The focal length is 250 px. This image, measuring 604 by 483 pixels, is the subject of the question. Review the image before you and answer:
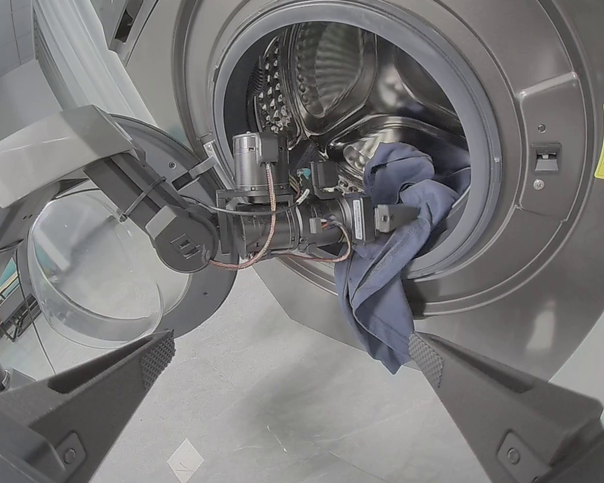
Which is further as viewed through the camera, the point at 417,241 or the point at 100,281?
the point at 100,281

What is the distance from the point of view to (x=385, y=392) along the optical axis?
473mm

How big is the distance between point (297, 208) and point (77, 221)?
0.356 metres

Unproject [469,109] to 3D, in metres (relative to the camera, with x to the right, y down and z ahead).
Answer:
(0.112, -0.083, 0.133)

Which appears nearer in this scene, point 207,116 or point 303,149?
point 207,116

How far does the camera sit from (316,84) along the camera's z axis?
478mm

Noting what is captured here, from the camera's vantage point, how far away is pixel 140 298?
0.414 m

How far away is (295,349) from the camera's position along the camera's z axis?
64.0 cm

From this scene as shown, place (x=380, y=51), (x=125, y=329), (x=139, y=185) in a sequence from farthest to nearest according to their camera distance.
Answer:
(x=125, y=329)
(x=380, y=51)
(x=139, y=185)

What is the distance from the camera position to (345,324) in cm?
49.5

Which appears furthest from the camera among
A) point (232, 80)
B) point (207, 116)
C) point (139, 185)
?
point (207, 116)

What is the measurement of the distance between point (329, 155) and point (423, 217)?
0.404m

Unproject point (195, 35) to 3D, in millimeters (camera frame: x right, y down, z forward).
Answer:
(-114, -222, 200)

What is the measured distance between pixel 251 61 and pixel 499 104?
0.233 metres

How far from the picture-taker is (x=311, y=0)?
5.08 inches

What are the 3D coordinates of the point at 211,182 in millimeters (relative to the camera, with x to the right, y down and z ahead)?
(-139, -89, 360)

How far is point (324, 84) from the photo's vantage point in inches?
18.42

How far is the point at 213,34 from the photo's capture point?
0.192 metres

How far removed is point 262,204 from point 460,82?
0.593ft

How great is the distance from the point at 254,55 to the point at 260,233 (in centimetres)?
18.3

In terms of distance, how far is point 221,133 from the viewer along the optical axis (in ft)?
0.951

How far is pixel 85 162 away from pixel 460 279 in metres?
0.372
